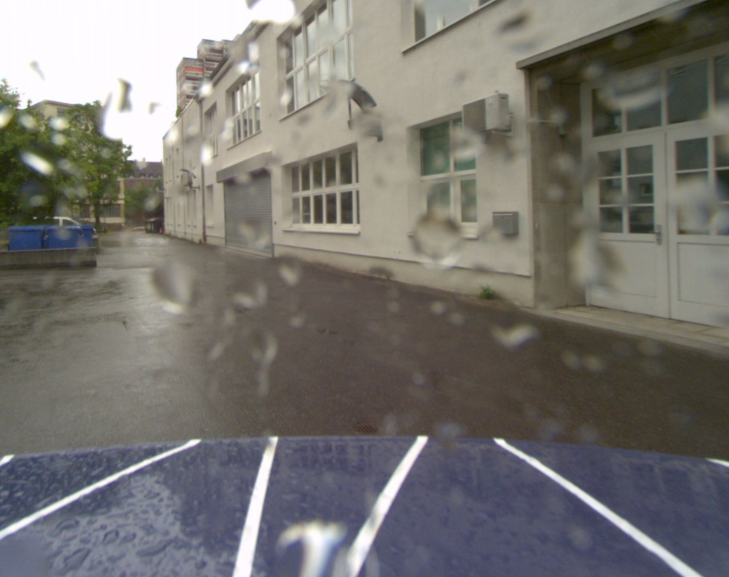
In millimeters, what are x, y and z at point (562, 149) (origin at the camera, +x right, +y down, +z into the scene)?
(2691, -1978, 6643)

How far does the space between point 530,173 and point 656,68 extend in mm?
1775

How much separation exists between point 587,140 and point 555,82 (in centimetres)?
98

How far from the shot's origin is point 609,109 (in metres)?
7.45

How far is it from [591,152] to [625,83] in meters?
0.97

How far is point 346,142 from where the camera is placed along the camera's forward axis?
10.6m

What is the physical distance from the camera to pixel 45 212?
65.7 ft

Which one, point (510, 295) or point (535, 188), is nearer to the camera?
point (535, 188)

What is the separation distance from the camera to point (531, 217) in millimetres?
6756

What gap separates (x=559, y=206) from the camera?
22.2ft

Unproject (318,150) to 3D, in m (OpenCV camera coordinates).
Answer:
(-1.30, -3.77, 11.76)

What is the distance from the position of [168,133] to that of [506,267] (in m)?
34.8

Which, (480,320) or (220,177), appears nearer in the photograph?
(480,320)

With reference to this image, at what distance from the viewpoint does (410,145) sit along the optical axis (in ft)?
28.6

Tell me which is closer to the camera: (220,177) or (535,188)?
(535,188)

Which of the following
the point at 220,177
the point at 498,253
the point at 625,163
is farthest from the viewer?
the point at 220,177

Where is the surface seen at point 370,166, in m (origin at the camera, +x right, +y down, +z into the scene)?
(0.10, -2.71, 9.84)

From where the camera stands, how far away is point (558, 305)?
6968 millimetres

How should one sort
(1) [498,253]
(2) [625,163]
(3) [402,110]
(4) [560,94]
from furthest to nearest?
(3) [402,110], (2) [625,163], (1) [498,253], (4) [560,94]

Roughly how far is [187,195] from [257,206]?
14289mm

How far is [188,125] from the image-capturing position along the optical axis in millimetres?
26438

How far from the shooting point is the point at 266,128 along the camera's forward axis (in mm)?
14896

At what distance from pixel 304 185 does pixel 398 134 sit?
6042 millimetres
